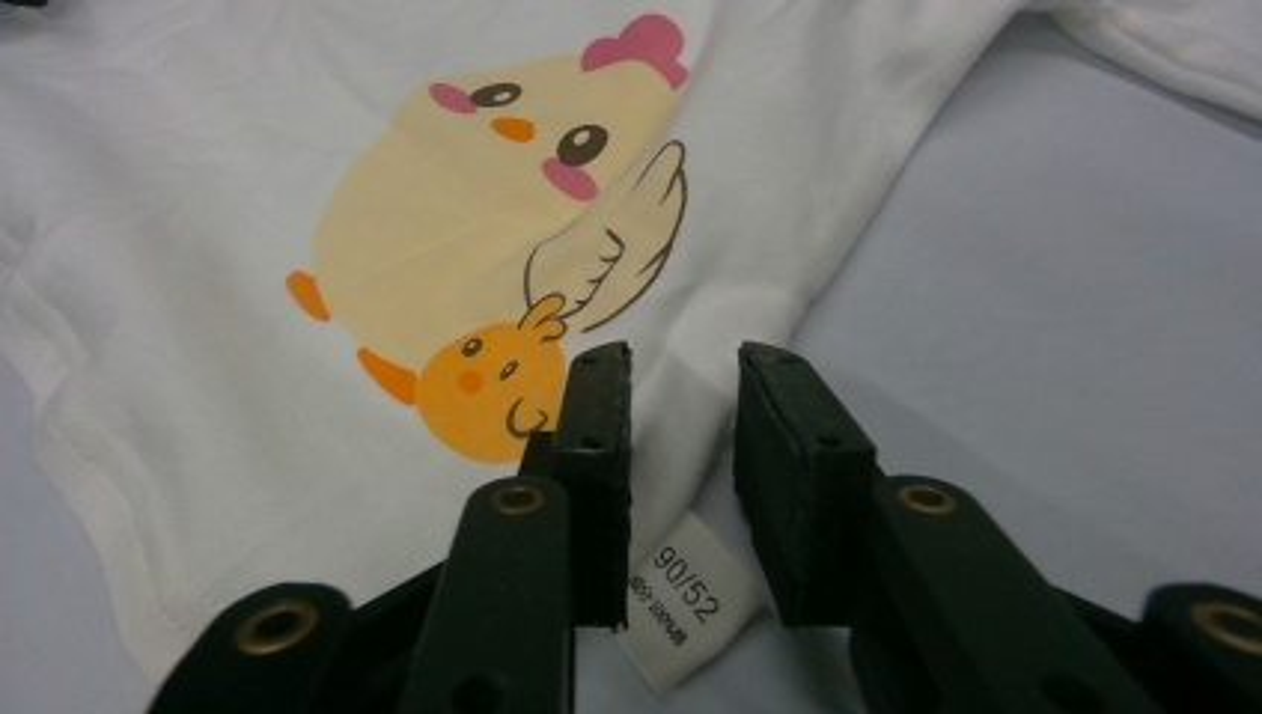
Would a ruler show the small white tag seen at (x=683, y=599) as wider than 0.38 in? yes
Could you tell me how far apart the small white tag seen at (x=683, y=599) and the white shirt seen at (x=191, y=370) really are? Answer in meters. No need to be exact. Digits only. 0.11
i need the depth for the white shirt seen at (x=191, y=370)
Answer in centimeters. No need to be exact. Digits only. 13
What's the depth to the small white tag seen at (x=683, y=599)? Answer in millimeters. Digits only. 98
